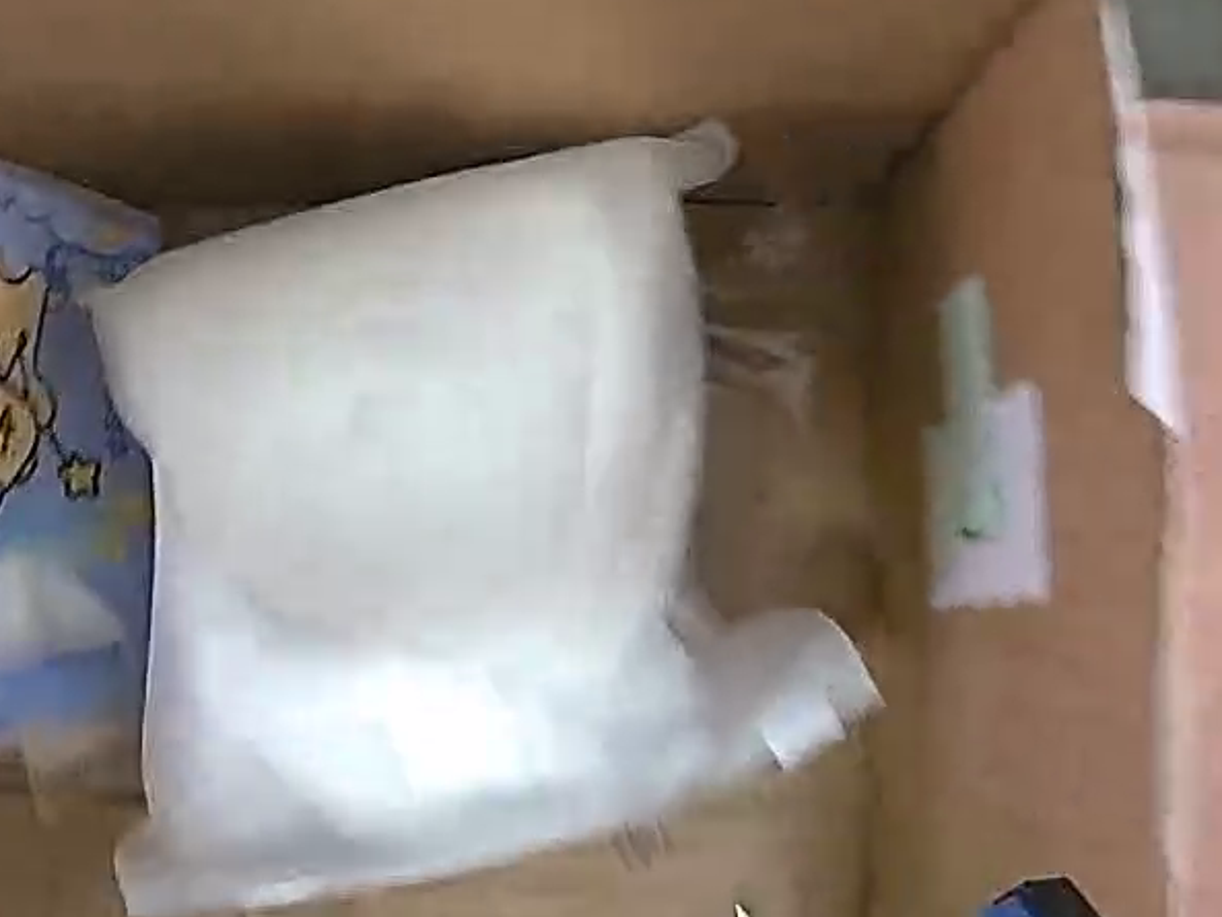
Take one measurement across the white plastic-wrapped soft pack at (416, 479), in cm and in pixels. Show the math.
Real size ~ 10.5 cm
Endpoints: (344, 201), (515, 857)
Size in the image = sqrt((515 - 344)**2 + (857 - 201)**2) = 678 px
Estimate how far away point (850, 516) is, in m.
0.23
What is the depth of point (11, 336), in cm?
18.8
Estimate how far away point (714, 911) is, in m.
0.23
